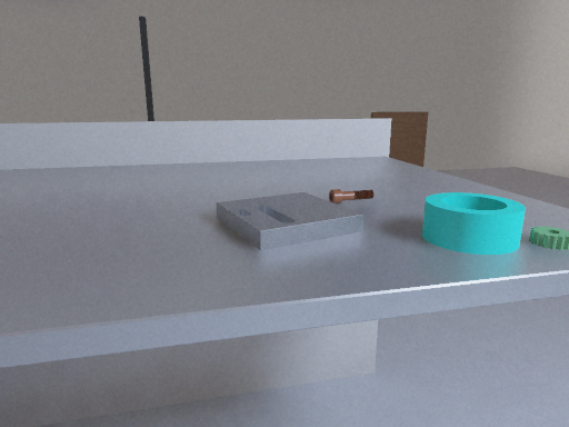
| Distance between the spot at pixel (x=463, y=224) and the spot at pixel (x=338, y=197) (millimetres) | 251 mm |
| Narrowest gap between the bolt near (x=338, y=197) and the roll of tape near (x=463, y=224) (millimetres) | 155 mm |
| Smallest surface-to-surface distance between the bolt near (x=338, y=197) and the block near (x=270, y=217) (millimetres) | 46 mm |
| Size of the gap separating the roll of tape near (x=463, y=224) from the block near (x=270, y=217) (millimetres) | 77 mm |
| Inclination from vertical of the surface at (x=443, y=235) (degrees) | 0 degrees |
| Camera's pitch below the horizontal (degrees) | 16 degrees |
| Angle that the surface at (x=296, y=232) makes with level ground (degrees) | 90 degrees |
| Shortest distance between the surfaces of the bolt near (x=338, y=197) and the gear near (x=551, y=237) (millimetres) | 254 mm |
